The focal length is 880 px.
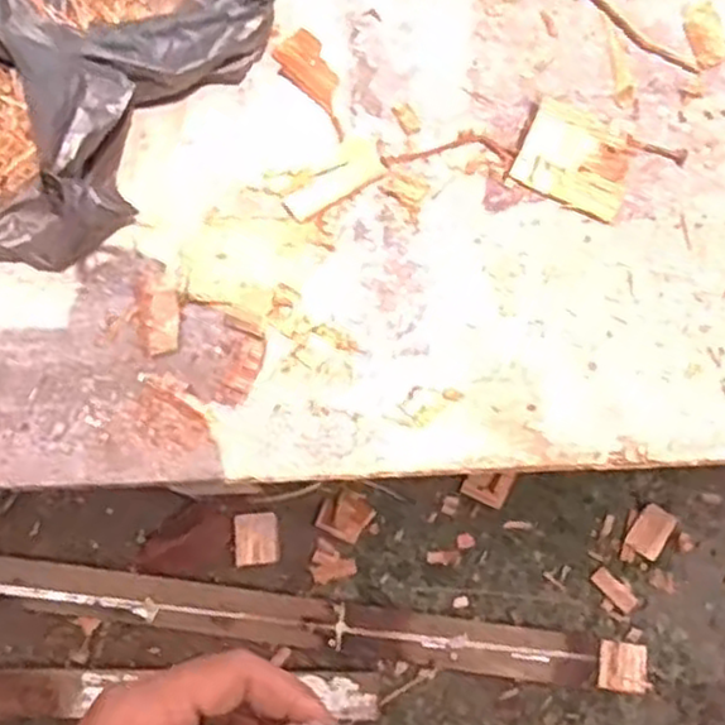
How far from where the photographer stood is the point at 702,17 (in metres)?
0.53

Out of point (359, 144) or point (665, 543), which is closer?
point (359, 144)

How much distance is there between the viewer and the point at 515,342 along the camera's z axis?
1.577 feet

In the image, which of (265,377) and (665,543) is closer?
(265,377)

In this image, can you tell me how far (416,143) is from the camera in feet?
1.71

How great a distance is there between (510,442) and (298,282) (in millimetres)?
149

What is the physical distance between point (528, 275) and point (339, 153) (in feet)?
0.45

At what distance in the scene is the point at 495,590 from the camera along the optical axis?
44.44 inches

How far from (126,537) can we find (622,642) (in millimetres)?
670

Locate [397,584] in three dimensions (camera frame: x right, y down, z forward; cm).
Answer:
(4.6, 29.0, 115.0)

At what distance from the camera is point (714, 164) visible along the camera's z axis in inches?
19.68

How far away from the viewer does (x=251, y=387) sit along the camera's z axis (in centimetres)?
48.6

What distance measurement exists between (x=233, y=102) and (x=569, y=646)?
2.692 ft

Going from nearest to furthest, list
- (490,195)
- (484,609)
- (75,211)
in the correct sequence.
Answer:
(75,211) → (490,195) → (484,609)

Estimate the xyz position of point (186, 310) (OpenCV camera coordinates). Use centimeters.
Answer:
(-9.9, -3.0, 50.0)

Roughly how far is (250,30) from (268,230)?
0.375 ft

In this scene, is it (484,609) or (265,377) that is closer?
(265,377)

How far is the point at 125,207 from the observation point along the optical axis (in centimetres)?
48.6

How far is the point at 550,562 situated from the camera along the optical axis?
113.0 centimetres

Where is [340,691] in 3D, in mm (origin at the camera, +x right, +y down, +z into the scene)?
(-26, 403, 1084)

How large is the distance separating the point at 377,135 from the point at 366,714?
78.7 centimetres

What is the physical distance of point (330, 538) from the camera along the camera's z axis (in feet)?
3.82

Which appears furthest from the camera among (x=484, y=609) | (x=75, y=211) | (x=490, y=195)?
(x=484, y=609)
